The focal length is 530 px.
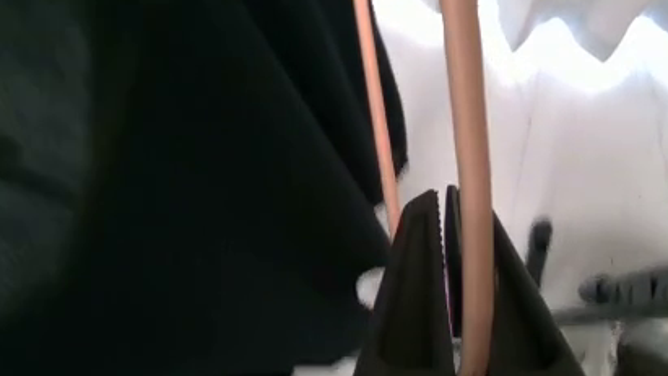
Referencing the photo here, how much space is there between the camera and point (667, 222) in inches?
38.62

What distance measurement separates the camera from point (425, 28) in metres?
1.156

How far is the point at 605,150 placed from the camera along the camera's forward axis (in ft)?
3.360

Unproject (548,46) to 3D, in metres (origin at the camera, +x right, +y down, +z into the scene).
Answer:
(0.458, -0.303, 1.090)

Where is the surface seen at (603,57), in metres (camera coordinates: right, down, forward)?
(0.561, -0.273, 1.047)

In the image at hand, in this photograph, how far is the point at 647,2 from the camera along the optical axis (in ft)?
3.059

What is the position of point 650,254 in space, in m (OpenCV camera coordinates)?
(0.631, 0.131, 0.970)

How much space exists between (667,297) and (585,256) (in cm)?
68.0

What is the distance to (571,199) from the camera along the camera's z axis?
1021 mm

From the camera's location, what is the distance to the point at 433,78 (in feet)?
3.733

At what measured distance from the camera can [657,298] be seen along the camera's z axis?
0.387 metres

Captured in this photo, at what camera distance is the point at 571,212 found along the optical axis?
101.7 centimetres

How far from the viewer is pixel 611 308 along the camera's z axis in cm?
48.1
